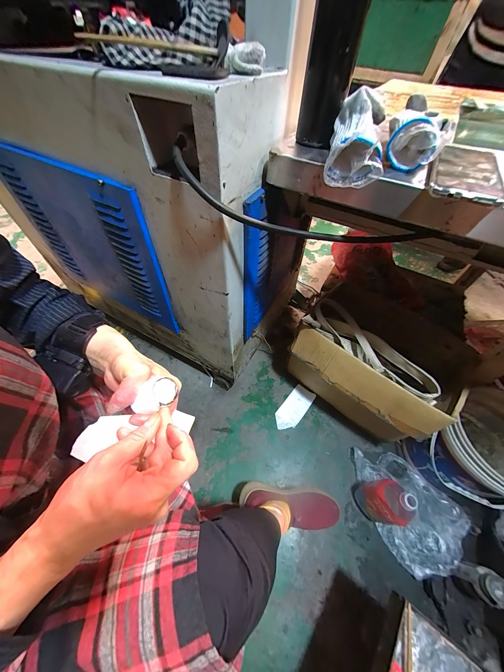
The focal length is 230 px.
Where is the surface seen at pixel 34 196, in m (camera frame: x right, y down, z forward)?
(-0.528, -0.339, 0.557)

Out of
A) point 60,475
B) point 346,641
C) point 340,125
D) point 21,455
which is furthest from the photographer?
point 346,641

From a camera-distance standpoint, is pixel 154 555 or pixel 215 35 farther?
pixel 215 35

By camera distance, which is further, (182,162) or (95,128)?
(95,128)

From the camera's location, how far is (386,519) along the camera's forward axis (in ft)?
1.907

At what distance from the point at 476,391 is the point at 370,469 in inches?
15.41

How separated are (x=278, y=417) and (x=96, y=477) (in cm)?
72.0

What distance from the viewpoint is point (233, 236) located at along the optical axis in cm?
37.9

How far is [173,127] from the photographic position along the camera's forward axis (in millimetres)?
332

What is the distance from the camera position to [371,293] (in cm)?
80.1

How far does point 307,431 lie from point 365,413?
20.3cm

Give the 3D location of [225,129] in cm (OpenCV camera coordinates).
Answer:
(-3.1, -24.0, 26.7)

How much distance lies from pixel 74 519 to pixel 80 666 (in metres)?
0.138

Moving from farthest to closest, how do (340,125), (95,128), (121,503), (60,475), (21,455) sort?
(95,128), (340,125), (60,475), (21,455), (121,503)

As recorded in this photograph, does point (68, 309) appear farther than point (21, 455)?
Yes

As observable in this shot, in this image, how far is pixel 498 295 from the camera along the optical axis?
1326mm

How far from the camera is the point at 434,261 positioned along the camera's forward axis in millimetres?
1445

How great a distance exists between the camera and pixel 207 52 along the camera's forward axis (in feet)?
0.927

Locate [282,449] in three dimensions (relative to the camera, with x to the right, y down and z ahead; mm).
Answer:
(101, 382, 770)

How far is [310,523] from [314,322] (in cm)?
50.1

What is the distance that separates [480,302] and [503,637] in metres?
1.344

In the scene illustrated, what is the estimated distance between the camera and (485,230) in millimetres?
278

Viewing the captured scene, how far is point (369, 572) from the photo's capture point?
617mm
